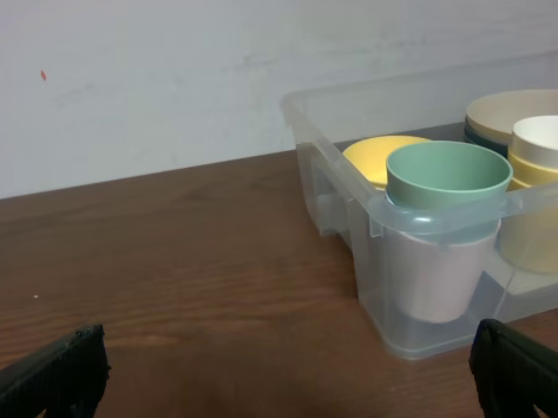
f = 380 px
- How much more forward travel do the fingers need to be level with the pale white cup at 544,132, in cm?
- 23 centimetres or so.
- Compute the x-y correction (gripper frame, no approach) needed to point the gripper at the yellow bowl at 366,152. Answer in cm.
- The gripper should go 9 centimetres to the right and 6 centimetres down.
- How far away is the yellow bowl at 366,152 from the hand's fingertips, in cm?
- My estimate: 36 centimetres.
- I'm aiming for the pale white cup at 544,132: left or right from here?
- Right!
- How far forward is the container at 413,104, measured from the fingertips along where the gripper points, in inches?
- 15 inches from the fingertips.
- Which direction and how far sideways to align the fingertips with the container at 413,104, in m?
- Maybe 0.16 metres to the right.
